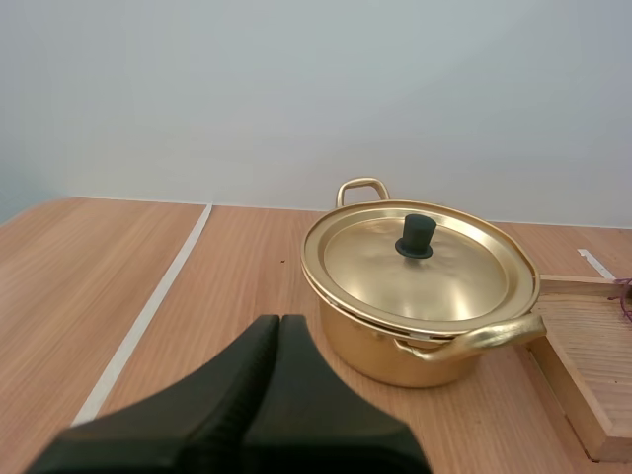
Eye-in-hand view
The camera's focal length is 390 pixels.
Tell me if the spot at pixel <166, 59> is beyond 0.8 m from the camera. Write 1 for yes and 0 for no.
0

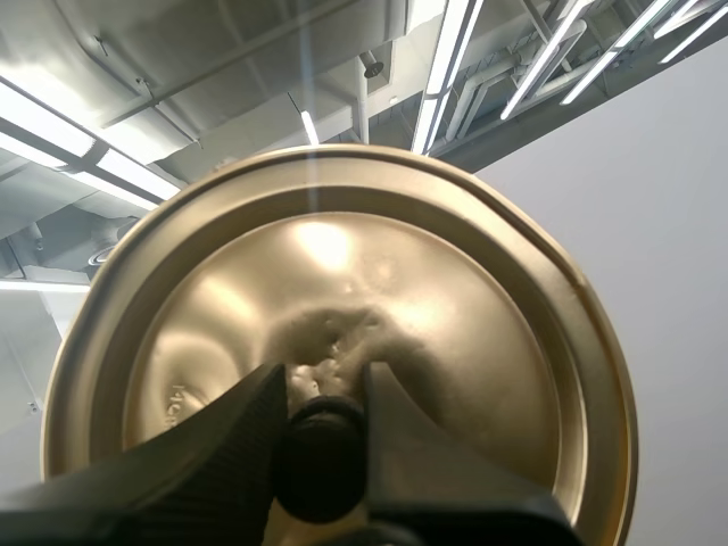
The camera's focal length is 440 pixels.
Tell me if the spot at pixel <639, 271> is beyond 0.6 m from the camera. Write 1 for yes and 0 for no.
0

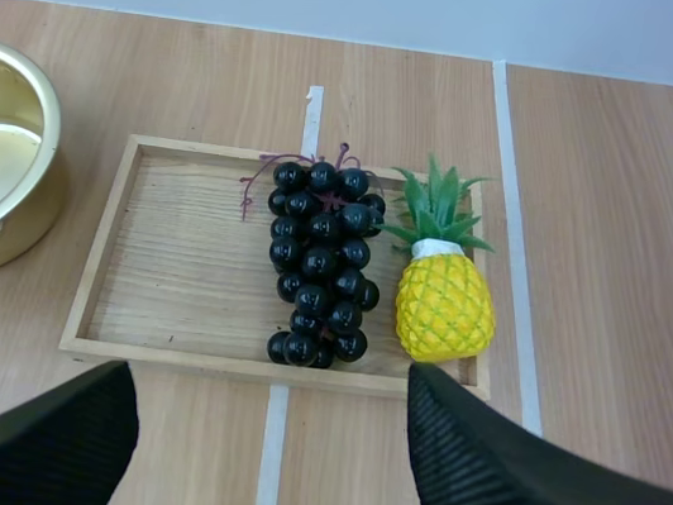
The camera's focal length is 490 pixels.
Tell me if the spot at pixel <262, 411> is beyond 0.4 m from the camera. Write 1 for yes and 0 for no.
0

